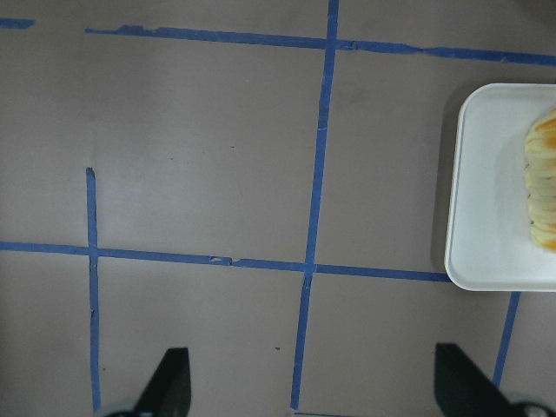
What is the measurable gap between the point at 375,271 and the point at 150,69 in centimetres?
32.4

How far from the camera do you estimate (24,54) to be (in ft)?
1.349

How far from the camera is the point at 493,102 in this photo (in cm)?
41.3

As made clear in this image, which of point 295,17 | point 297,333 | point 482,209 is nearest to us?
point 295,17

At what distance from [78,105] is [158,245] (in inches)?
6.67

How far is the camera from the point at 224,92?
0.417 m

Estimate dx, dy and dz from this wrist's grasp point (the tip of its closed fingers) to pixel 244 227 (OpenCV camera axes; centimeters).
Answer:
(-5.1, -3.7, 28.7)

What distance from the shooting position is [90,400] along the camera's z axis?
0.496 m

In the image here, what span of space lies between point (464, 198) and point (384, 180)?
88 mm

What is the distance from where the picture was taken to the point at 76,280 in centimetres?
46.3

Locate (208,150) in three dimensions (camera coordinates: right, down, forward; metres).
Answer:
(-0.076, -0.062, 0.430)

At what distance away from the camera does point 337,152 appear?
1.405 feet

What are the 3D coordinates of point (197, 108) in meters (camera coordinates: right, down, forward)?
(-0.086, -0.105, 0.421)

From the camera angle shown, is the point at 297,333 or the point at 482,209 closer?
the point at 482,209

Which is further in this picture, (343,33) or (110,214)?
(110,214)

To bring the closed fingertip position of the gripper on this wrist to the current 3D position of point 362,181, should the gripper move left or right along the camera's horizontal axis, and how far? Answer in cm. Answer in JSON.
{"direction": "right", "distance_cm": 7.7}

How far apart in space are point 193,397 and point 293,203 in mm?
269

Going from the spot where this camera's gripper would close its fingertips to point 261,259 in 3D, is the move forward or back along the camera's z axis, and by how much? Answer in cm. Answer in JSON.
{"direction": "forward", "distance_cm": 29.4}

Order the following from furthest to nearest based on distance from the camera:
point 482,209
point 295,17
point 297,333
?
point 297,333 → point 482,209 → point 295,17

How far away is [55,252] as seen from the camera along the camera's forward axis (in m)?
0.457

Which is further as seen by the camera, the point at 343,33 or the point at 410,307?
the point at 410,307

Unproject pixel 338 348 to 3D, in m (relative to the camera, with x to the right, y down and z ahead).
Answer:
(0.069, 0.165, 0.475)

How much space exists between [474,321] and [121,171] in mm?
432

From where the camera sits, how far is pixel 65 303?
47.0cm

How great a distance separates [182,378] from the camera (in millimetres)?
136

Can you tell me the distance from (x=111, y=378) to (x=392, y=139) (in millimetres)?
430

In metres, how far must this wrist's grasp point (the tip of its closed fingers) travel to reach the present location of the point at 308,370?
0.350
